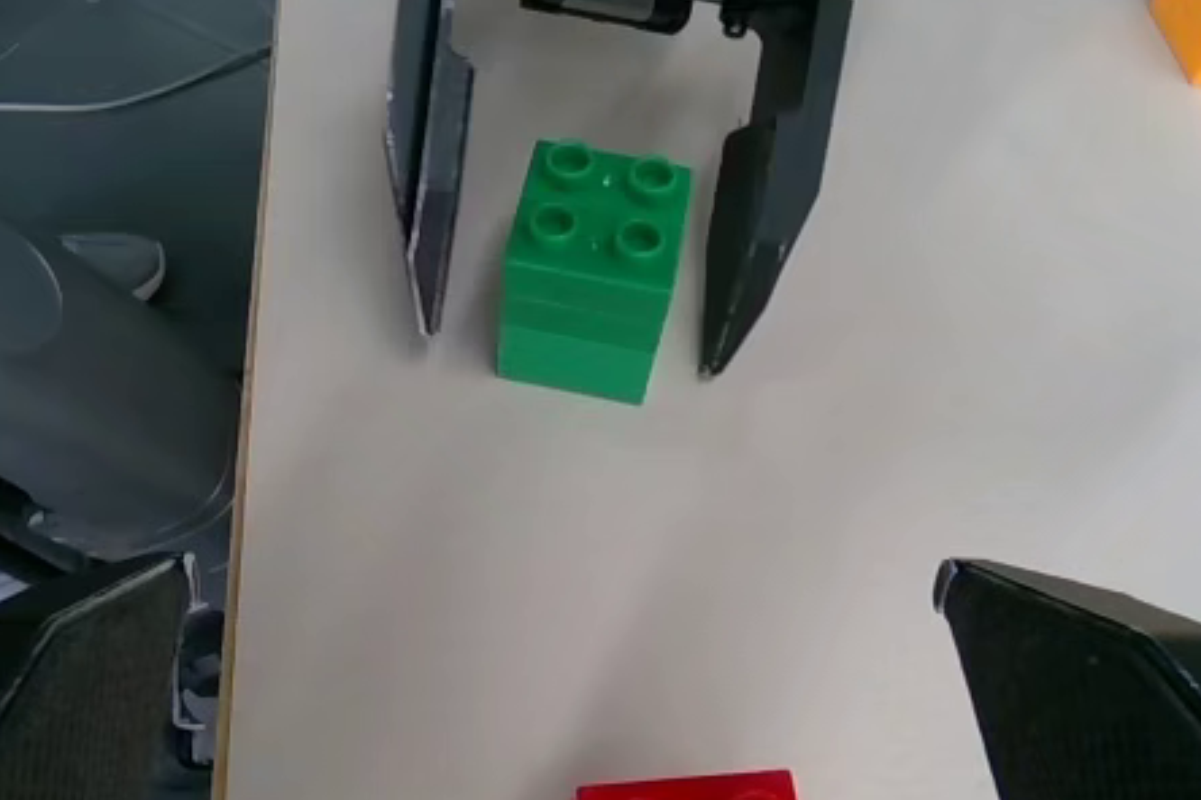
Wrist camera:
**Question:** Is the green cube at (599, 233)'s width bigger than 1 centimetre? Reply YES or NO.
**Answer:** YES

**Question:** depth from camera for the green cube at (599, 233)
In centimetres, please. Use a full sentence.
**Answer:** From where the picture was taken, the green cube at (599, 233) is about 19.3 centimetres away.

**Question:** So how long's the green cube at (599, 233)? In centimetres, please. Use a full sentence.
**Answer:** Judging from the image, the green cube at (599, 233) is about 4.5 centimetres long.

